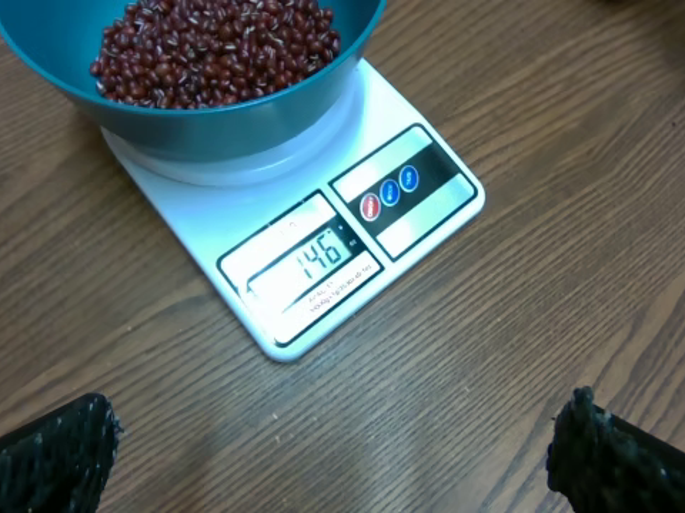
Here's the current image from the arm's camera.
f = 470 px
What move do the gripper fingers need, in their own frame, to reach the bowl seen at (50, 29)? left: 13 centimeters, up: 7 centimeters and forward: 16 centimeters
What's the sideways correction so the jaws line up with the scale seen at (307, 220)? left: 2 centimeters
If the gripper moves 6.9 centimeters in the direction it points, is it still short of the scale, or not? yep
